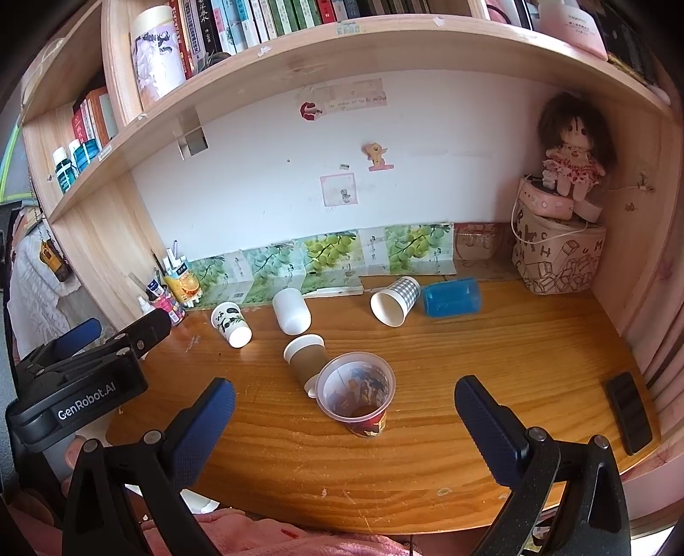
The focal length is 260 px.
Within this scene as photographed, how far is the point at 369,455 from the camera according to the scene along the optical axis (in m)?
0.319

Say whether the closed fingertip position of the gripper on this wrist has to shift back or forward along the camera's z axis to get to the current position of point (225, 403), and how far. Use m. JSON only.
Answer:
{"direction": "back", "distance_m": 0.031}

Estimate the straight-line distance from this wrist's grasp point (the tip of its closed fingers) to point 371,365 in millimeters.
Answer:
193

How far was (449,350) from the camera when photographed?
0.421 meters

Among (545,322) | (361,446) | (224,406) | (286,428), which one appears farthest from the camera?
(545,322)

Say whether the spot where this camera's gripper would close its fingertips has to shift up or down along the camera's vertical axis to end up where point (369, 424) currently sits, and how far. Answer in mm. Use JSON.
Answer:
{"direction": "down", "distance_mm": 103}

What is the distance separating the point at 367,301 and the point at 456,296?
18.7 centimetres

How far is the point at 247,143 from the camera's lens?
460 millimetres

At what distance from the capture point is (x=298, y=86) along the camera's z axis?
374 mm

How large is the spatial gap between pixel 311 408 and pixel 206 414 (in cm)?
33.5

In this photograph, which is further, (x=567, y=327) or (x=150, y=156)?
(x=150, y=156)

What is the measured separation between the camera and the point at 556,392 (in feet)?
0.996

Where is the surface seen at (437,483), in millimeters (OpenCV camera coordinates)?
(119, 234, 267)

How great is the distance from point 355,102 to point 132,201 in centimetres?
62.6

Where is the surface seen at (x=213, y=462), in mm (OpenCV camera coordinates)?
(-215, 262, 334)

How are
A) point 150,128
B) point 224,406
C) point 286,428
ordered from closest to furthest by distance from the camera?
point 224,406 < point 150,128 < point 286,428

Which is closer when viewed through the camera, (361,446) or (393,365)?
(361,446)

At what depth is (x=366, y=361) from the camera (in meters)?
0.316

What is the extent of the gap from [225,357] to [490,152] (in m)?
0.701

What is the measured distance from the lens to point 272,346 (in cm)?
50.9

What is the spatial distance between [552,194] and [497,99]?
0.214 meters

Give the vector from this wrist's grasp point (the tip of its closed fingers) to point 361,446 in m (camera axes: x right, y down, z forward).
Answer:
(0.020, 0.166, 0.202)

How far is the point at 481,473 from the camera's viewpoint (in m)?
0.259

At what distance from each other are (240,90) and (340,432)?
503 millimetres

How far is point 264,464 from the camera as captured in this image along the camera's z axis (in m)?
0.328

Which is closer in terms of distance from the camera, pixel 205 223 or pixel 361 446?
pixel 361 446

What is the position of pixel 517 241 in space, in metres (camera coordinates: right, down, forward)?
(0.401, -0.141, 0.513)
